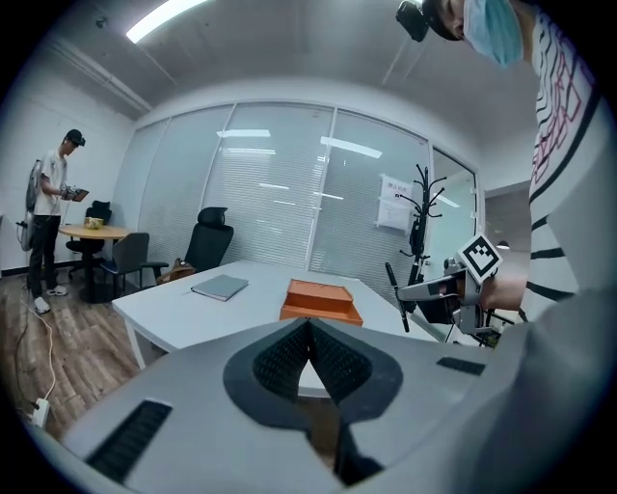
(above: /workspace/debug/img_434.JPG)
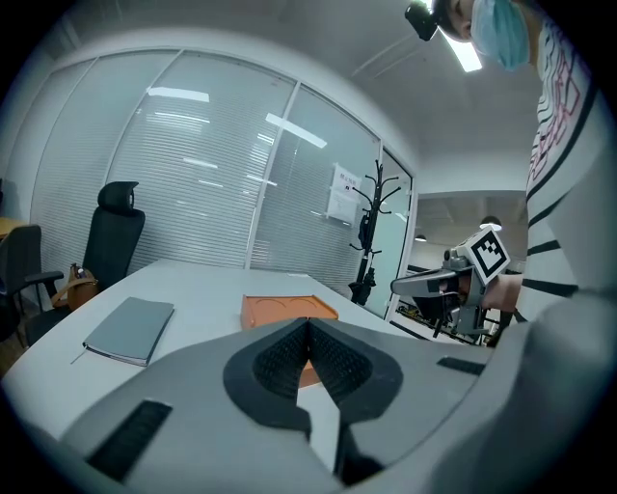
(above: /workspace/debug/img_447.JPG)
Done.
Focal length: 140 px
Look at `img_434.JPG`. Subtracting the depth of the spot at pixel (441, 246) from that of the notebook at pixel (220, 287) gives -2.7ft.
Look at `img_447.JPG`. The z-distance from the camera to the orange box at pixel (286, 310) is 1.2ft.
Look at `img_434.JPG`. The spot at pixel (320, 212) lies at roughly 4.0ft from the camera.
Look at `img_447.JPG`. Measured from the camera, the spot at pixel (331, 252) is 4.2ft away.
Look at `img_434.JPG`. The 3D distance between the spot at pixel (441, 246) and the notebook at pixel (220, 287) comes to 6.8ft.
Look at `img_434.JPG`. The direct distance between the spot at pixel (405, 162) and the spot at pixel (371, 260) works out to 3.5ft.
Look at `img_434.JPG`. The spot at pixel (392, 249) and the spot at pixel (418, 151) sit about 3.7ft from each other.
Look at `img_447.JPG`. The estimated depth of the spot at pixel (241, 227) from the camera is 2.9ft.
